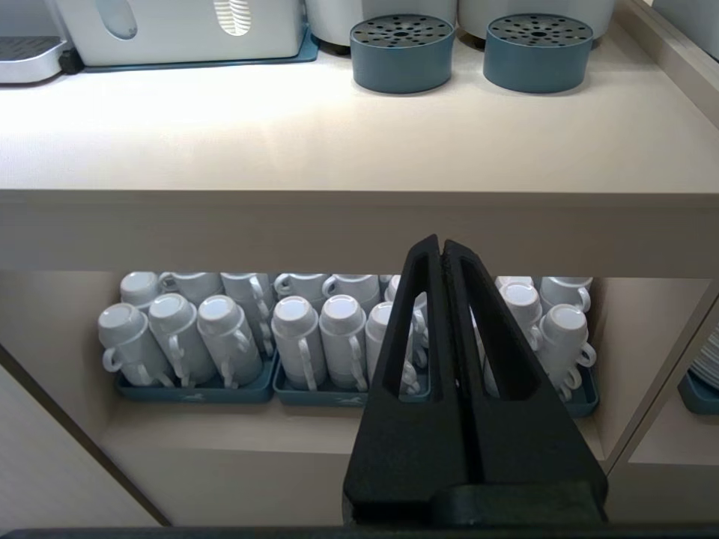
- What's the depth of the spot at (341, 442) in this frame, in cm?
- About 79.2cm
- Going by depth from the camera, is the spot at (43, 374) the nearer one relative to the spot at (127, 161)? Yes or no?
- No
- Work out whether the spot at (255, 237) or the spot at (491, 40) is the more distant one.
- The spot at (491, 40)
- Give me the depth of the spot at (261, 172). [cm]
- About 44.3cm
- How far is the spot at (237, 251) from where the picture was taken, in cm?
- About 47.3cm
- Quick check: how far is the spot at (255, 237) from the spot at (127, 161), in cm?
- About 14.2cm
- The spot at (491, 40) is how far from the spot at (237, 251), in cm?
- About 36.3cm
